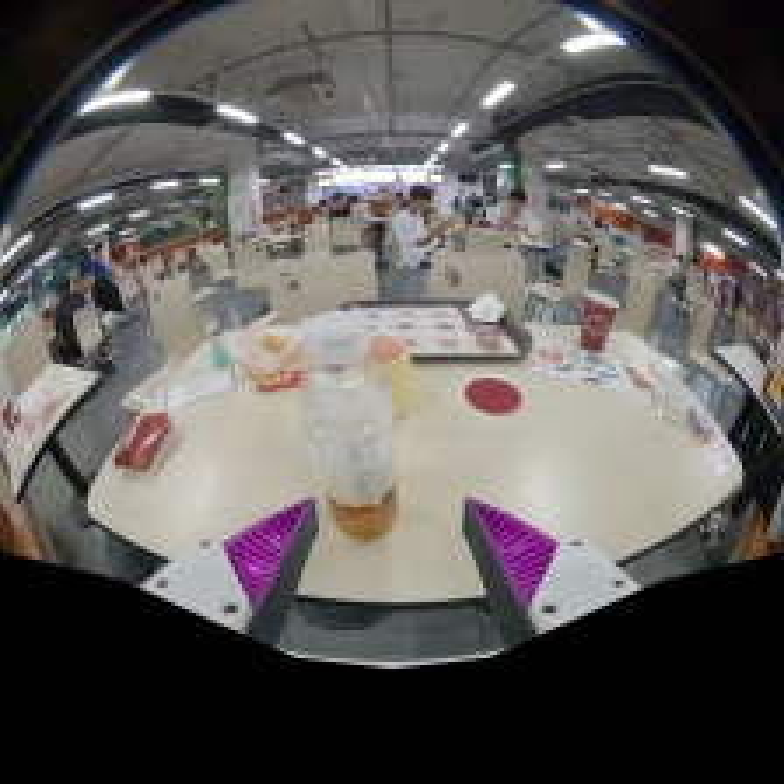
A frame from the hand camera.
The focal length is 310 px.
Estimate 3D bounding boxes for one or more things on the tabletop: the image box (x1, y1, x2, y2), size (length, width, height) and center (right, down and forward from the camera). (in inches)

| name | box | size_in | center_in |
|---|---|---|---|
| clear plastic bottle | [301, 312, 399, 539] | [2.3, 1.6, 8.1] | [-1.1, 2.0, 8.9] |

